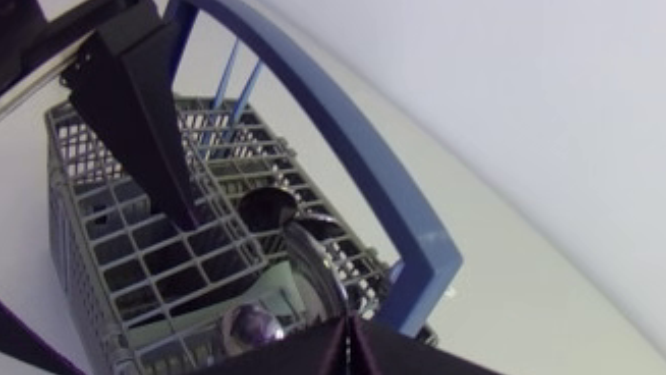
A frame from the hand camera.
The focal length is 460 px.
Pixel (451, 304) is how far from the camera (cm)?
44.0 cm

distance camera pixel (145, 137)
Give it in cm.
15.9 cm

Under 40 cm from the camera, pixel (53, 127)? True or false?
true

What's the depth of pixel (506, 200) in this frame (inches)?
27.0 in

